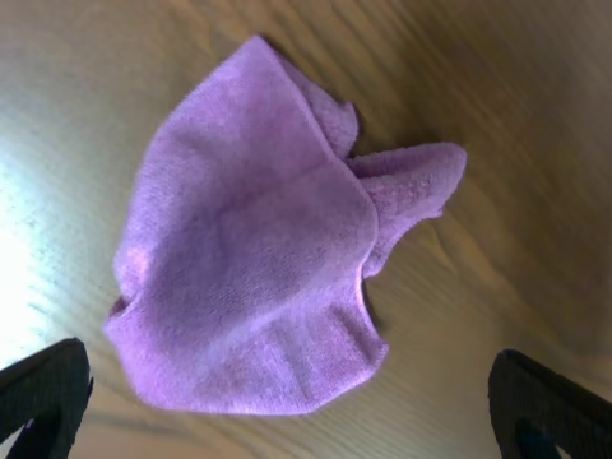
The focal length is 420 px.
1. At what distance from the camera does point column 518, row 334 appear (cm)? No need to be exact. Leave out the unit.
30
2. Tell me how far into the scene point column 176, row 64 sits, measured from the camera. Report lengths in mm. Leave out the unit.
197
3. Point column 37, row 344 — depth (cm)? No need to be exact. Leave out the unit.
21
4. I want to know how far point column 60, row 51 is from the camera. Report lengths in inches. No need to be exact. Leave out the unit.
7
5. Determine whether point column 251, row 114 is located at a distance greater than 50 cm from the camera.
No
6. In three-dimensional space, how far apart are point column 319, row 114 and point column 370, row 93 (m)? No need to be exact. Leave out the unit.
0.04
